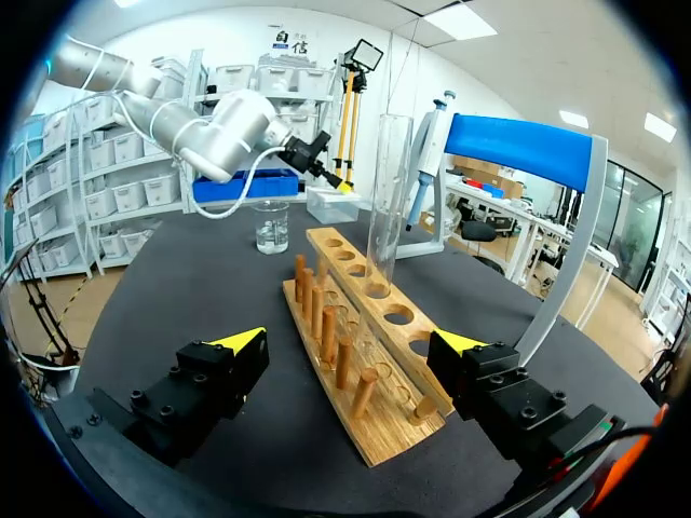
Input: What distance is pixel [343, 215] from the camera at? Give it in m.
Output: 0.562 m
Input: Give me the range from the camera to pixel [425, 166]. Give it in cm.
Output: 29.0 cm
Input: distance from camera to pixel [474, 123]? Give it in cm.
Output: 24.6 cm
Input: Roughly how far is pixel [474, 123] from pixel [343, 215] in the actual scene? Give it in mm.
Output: 378 mm
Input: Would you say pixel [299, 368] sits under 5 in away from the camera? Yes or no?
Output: no
